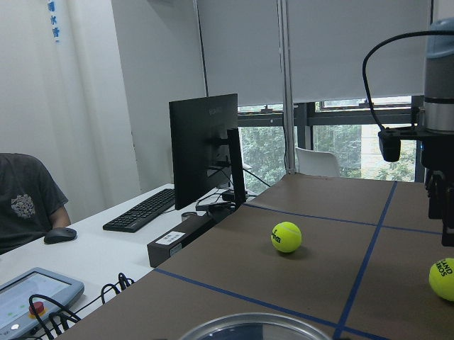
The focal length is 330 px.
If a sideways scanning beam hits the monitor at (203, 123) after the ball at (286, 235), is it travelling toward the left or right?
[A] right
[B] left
B

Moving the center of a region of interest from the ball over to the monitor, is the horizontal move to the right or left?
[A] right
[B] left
B

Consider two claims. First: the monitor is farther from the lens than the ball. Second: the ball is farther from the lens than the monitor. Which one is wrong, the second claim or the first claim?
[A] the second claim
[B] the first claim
A

